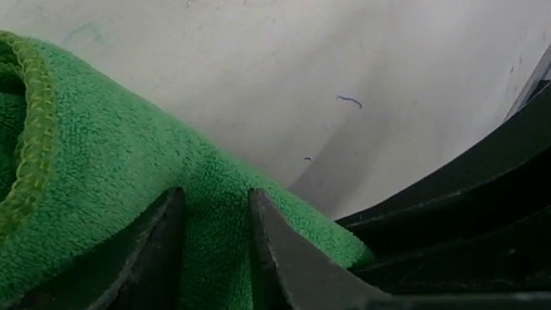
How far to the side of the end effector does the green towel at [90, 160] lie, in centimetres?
left 2.6 cm
